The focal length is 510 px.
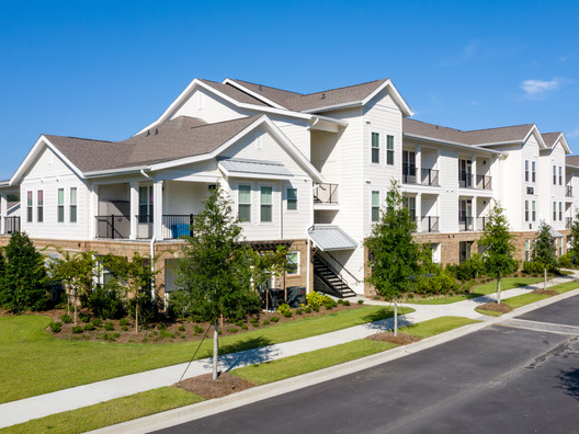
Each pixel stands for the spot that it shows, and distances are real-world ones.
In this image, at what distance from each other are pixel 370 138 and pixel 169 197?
39.7 ft

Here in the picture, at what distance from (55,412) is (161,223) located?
10975 millimetres

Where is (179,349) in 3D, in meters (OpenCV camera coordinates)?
(-3.63, 4.36, 17.17)

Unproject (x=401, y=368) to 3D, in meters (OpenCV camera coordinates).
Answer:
(3.43, 4.62, 15.49)

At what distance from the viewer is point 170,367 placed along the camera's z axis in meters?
14.9

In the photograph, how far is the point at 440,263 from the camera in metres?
34.7

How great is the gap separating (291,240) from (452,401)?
563 inches

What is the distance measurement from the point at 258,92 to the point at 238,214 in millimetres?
10775

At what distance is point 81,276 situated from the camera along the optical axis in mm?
20933

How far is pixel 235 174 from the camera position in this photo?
2282 centimetres

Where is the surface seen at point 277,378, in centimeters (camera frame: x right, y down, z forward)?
(-30, 435, 1384)

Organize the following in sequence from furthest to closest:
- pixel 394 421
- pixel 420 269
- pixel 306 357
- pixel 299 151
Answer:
pixel 299 151, pixel 420 269, pixel 306 357, pixel 394 421

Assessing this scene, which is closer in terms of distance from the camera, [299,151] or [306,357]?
[306,357]

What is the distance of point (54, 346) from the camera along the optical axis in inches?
682

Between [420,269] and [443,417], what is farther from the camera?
[420,269]

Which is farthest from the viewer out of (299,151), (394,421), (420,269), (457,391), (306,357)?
(299,151)

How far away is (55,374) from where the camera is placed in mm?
14096

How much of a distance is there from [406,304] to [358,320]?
19.2ft

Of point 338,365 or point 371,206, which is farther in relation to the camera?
point 371,206

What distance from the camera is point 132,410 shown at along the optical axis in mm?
11358

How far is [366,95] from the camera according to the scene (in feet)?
93.5

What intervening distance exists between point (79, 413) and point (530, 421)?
975 cm

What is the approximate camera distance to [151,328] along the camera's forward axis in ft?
64.6
